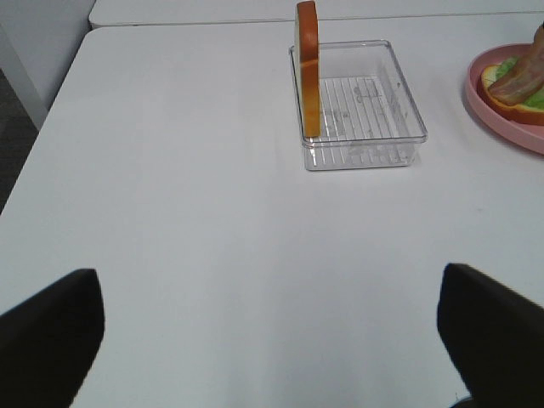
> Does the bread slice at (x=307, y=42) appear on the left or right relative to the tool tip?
right
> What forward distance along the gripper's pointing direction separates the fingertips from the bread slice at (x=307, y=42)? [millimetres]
357 mm
